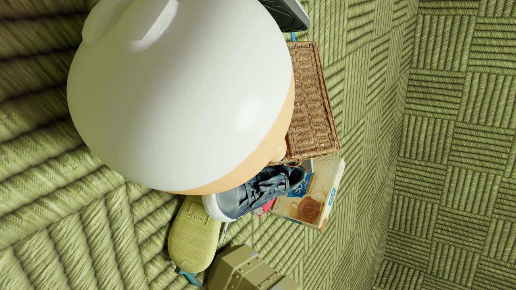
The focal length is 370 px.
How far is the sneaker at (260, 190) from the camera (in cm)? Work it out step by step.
Opposite edges: (207, 213), (304, 169)
Actual size parallel to the image plane ≈ 19.8 cm
Size in pixels = sqrt((304 - 207)^2 + (213 - 169)^2) = 107 px
Distance from the camera = focal length * actual size / size in pixels = 370 * 19.8 / 107 = 68.5 cm
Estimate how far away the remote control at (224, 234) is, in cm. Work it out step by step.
Opposite edges: (227, 222), (220, 244)
Actual size parallel to the image plane ≈ 4.8 cm
Size in pixels = sqrt((227 - 220)^2 + (244 - 222)^2) = 23 px
Distance from the camera = focal length * actual size / size in pixels = 370 * 4.8 / 23 = 77.2 cm
